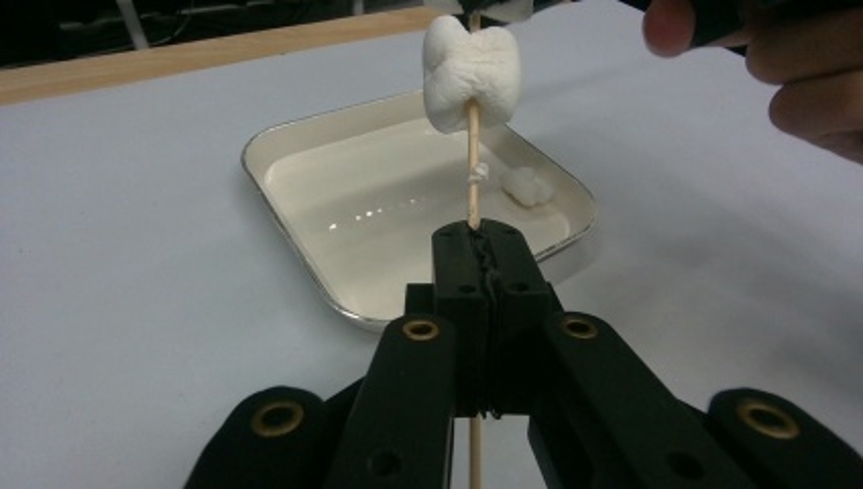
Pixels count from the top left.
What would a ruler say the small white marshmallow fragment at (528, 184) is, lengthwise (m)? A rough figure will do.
roughly 0.03 m

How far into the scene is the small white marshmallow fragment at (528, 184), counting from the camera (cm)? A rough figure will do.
roughly 25 cm

